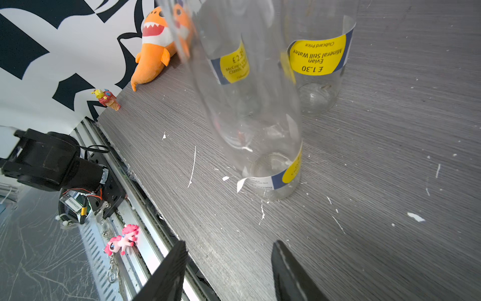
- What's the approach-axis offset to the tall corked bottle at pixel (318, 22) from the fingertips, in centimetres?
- 11.8 centimetres more.
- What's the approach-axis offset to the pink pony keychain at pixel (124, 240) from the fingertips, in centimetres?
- 12.9 centimetres more.
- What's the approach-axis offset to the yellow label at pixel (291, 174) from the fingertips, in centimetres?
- 8.4 centimetres more.
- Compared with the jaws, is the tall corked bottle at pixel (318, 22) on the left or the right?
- Right!
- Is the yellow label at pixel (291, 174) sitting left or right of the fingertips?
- My answer: right.
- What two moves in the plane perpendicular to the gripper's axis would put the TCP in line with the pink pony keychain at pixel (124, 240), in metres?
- It's 0.184 metres left and 0.166 metres down in the gripper's frame.
